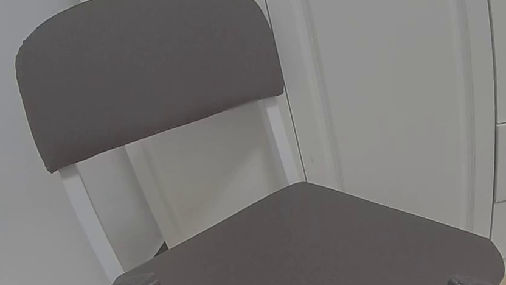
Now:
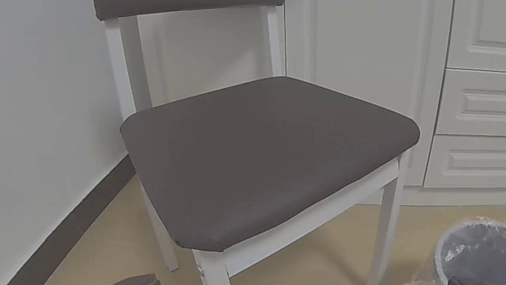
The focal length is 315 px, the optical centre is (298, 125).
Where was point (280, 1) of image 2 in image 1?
[279, 89]
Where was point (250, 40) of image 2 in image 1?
[254, 139]
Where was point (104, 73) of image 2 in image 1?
[102, 189]
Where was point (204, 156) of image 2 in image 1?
out of view
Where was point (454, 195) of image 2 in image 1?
out of view
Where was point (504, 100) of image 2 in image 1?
out of view
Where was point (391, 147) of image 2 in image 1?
out of view
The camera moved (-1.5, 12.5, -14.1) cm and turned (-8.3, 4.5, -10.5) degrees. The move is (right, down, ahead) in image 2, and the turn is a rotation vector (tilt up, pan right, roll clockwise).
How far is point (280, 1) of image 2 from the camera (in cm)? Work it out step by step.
Match in image 1: (279, 89)
Lens distortion: too large to triangulate
Estimated depth ≈ 66.0 cm
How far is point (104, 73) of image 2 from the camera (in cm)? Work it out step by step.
Match in image 1: (102, 189)
Lens distortion: too large to triangulate
Estimated depth ≈ 91.6 cm
